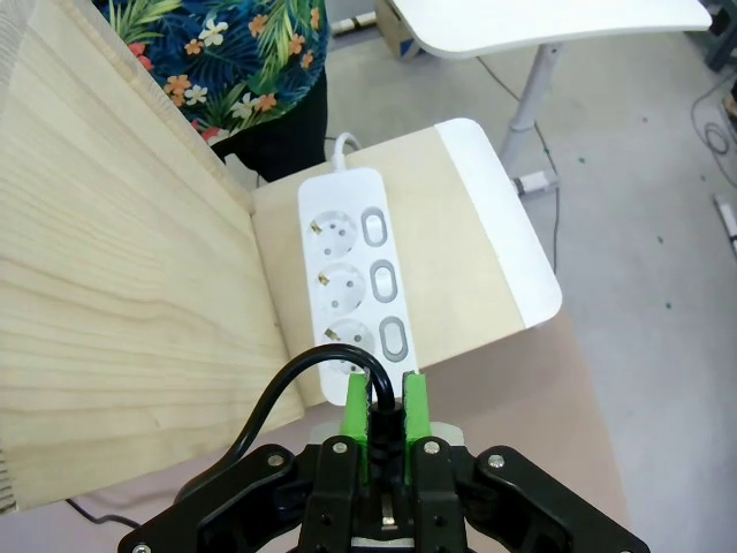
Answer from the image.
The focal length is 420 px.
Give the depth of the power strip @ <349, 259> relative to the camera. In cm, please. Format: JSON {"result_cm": 30.8}
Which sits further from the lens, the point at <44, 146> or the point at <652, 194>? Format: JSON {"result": "point at <652, 194>"}
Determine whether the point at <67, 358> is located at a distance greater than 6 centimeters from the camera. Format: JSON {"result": true}
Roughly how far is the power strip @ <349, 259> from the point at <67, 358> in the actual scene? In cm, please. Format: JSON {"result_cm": 22.9}
